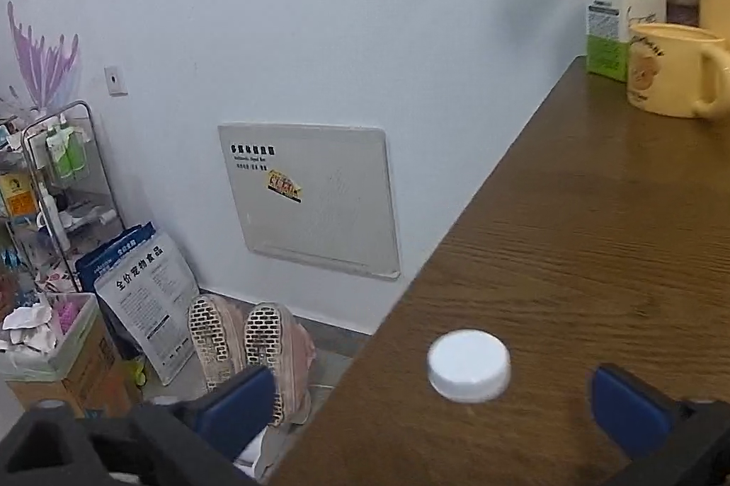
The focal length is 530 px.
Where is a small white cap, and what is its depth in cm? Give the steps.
Location: (466, 361)
Endpoints: (428, 366), (510, 366)
Apparent size = 510 - 428 = 82 px
Physical size: about 3.0 cm
Depth = focal length * physical size / apparent size = 530 * 3.0 / 82 = 19.4 cm
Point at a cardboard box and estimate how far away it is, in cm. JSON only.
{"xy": [97, 387], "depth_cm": 98.1}
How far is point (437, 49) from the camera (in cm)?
84.1
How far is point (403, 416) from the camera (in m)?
0.182
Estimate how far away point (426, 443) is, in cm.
17.1
